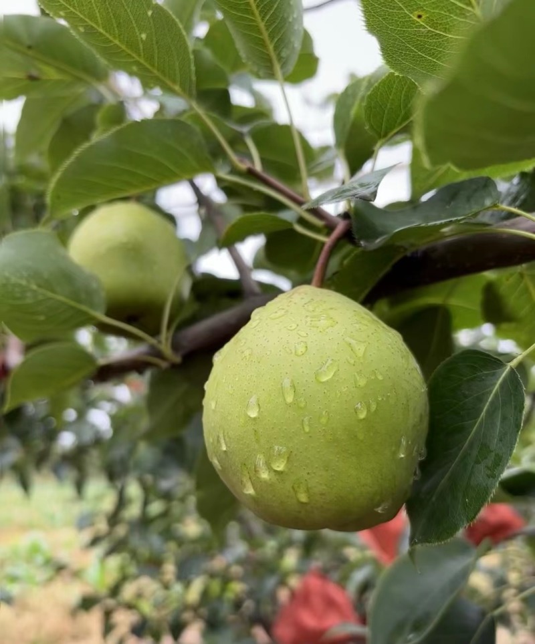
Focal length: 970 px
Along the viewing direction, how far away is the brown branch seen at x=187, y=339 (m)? ~0.487 m
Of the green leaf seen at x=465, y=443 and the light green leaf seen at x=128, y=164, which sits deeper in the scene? The light green leaf
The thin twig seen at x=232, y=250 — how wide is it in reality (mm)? ~9 mm
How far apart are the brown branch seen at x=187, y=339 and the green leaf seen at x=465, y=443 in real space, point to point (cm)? ~17.9 cm
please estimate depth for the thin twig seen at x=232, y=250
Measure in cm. ~52.4 cm
